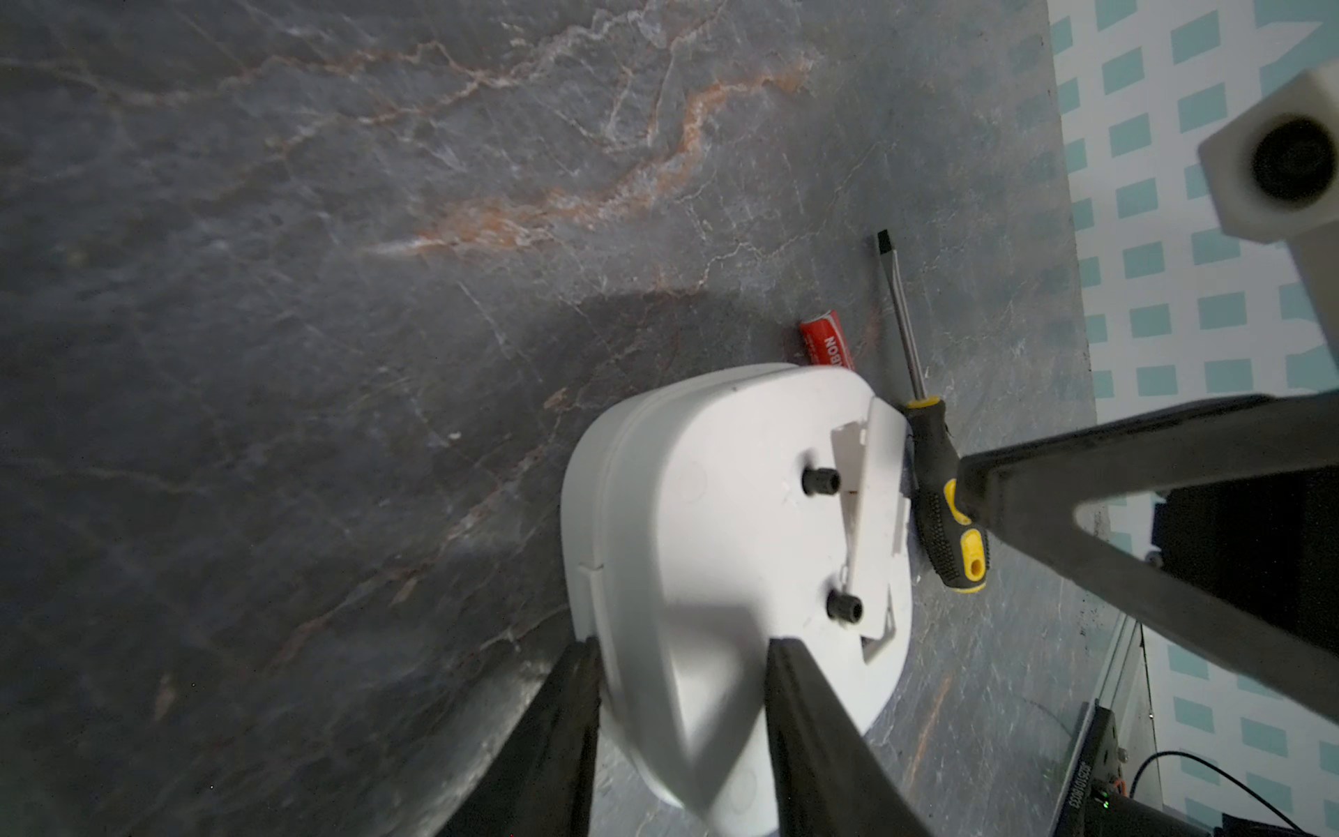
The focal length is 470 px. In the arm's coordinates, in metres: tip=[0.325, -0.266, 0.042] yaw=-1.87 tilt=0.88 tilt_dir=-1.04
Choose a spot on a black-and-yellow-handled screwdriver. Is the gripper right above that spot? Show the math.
Black-and-yellow-handled screwdriver: at (935, 492)
Where the gripper would land: (676, 671)
Gap right in the image ≈ 0.158 m
Gap up in the image ≈ 0.029 m
Image right, in the arm's axes = (cos(yaw), sin(yaw)) = (cos(-1.87), sin(-1.87)) = (-0.295, -0.956)
Image up, in the arm's axes = (-sin(yaw), cos(yaw)) = (0.956, -0.295)
Move = gap right × image right + gap up × image up = 0.158 × (-0.295, -0.956) + 0.029 × (0.956, -0.295) = (-0.019, -0.160) m
Target = tip + move = (0.325, -0.266) + (-0.019, -0.160) = (0.306, -0.426) m
Distance to move = √((-0.019)² + (-0.160)²) = 0.161 m
Lined up (within 0.02 m)? 0.161 ≥ 0.02, so no
